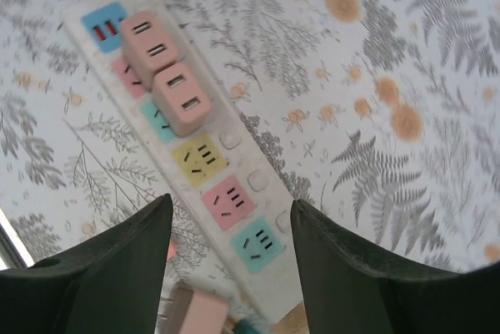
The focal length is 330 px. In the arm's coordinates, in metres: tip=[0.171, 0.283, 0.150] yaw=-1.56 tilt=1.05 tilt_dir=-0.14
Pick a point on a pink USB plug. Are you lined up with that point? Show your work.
Pink USB plug: at (148, 48)
Spot straight below the gripper: (196, 208)
Gap right in the image ≈ -0.041 m
Gap up in the image ≈ 0.103 m
Image right, in the arm's axes = (cos(yaw), sin(yaw)) = (cos(-1.56), sin(-1.56)) = (0.011, -1.000)
Image up, in the arm's axes = (-sin(yaw), cos(yaw)) = (1.000, 0.011)
Move = gap right * image right + gap up * image up = -0.041 * (0.011, -1.000) + 0.103 * (1.000, 0.011) = (0.103, 0.042) m
Target = tip + move = (0.171, 0.283) + (0.103, 0.042) = (0.274, 0.325) m
Length of the move = sqrt(0.103^2 + 0.042^2) = 0.111 m
Lined up (within 0.02 m)? 0.111 >= 0.02, so no
